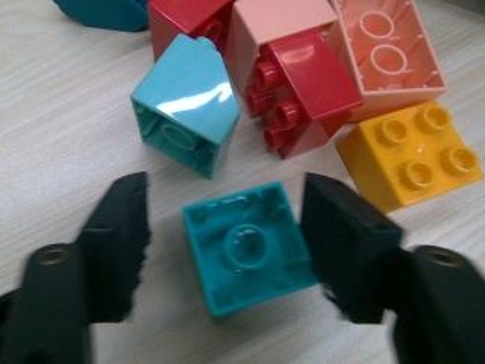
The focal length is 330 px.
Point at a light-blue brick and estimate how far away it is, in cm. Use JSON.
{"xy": [187, 114], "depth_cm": 9.9}
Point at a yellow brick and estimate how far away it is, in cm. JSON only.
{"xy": [409, 152], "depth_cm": 11.1}
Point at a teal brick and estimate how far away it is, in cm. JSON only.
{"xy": [247, 246], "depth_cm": 10.5}
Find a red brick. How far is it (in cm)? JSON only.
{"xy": [308, 87], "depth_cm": 10.4}
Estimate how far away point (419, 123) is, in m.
0.113
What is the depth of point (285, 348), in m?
0.108
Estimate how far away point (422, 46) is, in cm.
12.0
